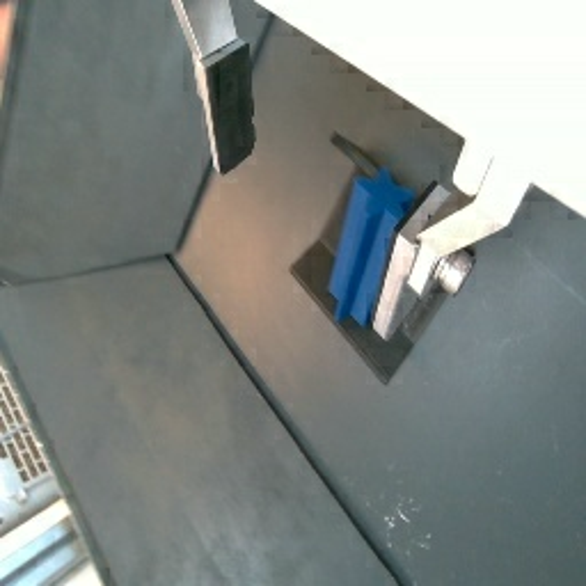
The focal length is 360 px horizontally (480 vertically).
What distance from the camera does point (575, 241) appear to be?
0.26 metres

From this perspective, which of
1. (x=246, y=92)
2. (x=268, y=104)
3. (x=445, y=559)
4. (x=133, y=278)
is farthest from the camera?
(x=133, y=278)

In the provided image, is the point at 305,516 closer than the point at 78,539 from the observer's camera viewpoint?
Yes

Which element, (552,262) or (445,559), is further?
(445,559)

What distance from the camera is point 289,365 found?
1.299ft

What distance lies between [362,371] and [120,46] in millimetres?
349

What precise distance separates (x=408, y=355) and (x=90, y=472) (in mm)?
340

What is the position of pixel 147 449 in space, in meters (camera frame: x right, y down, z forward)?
(-0.150, 0.128, 0.385)

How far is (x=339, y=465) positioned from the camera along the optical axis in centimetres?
37.5

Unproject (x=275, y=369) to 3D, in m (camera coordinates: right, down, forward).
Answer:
(-0.012, 0.065, 0.405)

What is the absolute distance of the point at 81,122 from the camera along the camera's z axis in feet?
1.28

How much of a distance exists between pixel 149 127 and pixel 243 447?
0.29 meters

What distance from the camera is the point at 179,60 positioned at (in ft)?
1.22

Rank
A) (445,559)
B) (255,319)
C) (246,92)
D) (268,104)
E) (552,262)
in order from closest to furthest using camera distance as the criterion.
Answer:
(246,92) < (552,262) < (445,559) < (268,104) < (255,319)

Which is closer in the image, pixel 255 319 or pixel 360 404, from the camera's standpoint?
pixel 360 404

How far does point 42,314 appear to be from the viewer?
1.452 feet

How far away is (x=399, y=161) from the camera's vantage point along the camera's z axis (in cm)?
31.9

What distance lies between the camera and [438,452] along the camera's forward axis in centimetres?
32.3

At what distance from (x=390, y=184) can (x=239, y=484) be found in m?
0.27

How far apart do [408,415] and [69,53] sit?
43.2 centimetres

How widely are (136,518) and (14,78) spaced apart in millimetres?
364

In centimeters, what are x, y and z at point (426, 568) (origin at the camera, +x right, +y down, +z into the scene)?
(13.4, 19.7, 33.7)

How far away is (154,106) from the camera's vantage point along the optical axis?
0.39 m
